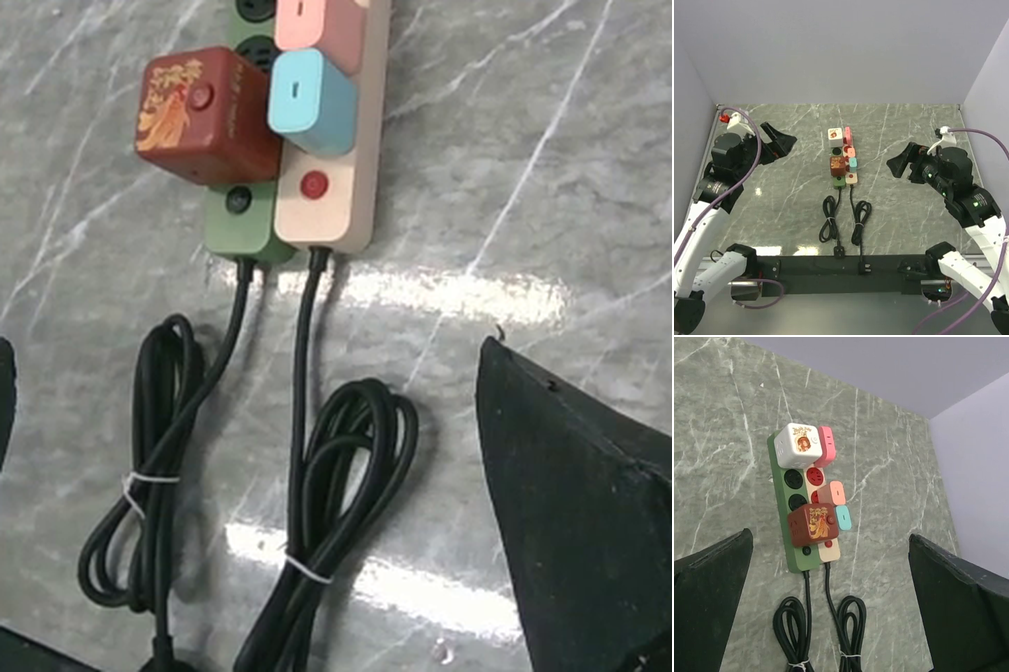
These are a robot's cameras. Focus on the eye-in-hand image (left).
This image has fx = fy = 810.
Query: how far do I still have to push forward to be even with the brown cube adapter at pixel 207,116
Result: 23.0 cm
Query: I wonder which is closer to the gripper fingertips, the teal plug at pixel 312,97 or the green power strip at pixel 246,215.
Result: the teal plug
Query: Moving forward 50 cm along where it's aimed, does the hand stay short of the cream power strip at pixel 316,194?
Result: no
